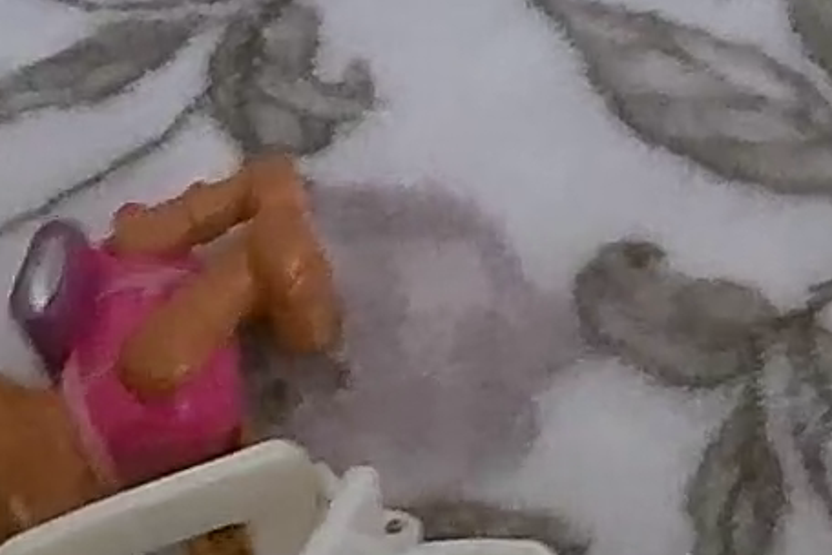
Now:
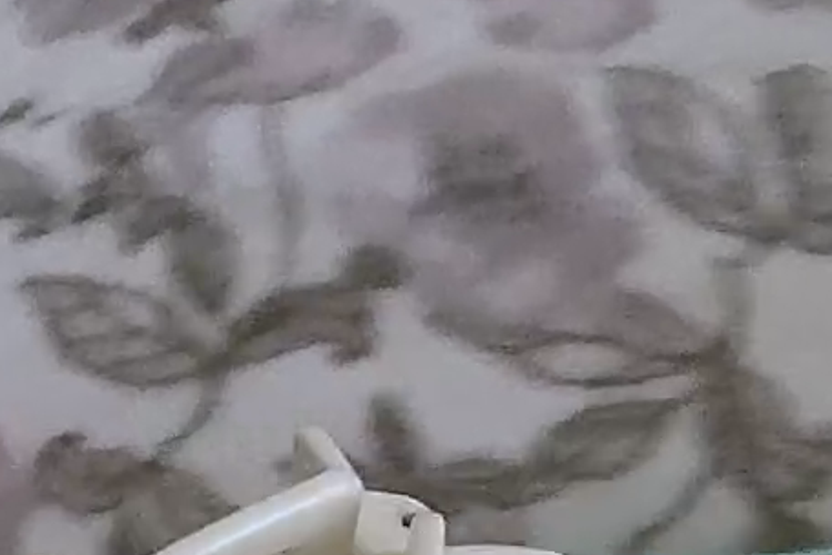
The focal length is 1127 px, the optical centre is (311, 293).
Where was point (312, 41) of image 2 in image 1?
out of view
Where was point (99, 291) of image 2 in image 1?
[673, 33]
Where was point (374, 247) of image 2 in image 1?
out of view
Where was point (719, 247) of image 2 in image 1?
out of view
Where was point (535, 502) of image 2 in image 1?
out of view
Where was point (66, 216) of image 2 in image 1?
out of view
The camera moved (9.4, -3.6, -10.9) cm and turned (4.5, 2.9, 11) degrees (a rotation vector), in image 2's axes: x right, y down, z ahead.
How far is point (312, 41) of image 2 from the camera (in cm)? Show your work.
Match in image 1: out of view, so can't triangulate
Depth: about 30.0 cm
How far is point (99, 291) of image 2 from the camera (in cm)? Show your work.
Match in image 1: (673, 33)
Lens distortion: too large to triangulate
Depth: about 28.1 cm
